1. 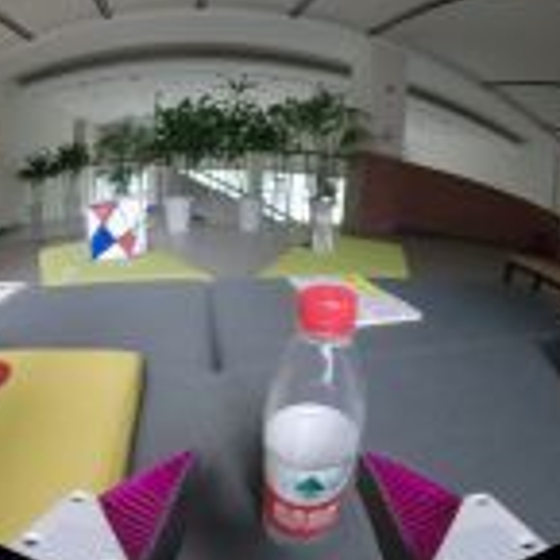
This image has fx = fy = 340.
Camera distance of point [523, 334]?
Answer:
About 74.5cm from the camera.
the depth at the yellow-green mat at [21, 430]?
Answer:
I'd estimate 26.3cm.
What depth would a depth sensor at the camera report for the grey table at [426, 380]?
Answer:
Looks like 51.0cm.
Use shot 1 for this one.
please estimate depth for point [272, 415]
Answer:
19.2cm or so.
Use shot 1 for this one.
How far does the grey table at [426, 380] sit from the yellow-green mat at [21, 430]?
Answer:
I'd say 59.3cm.
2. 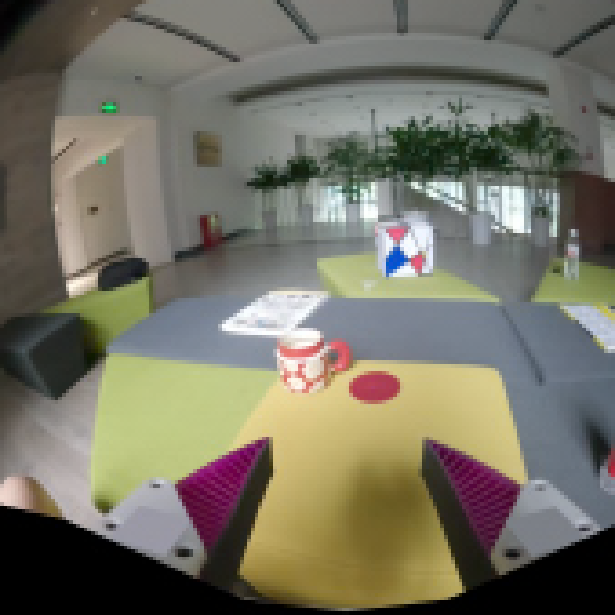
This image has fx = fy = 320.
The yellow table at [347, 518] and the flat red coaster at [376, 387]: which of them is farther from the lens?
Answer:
The more distant is the flat red coaster.
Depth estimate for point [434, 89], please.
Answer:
482.9cm.
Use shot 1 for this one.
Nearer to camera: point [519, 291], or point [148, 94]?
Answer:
It's point [519, 291].
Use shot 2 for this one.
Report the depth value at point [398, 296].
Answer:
Close to 105.8cm.
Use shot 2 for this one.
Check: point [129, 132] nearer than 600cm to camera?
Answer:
Yes
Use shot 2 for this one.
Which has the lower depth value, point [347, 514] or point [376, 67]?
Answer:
Going with point [347, 514].
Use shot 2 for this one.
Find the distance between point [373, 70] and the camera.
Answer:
441.2cm or so.
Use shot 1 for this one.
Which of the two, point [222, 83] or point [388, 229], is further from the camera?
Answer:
Point [222, 83].
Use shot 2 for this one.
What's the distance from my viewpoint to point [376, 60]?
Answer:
377.1cm or so.
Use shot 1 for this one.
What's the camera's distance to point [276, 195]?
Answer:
Approximately 582.8cm.
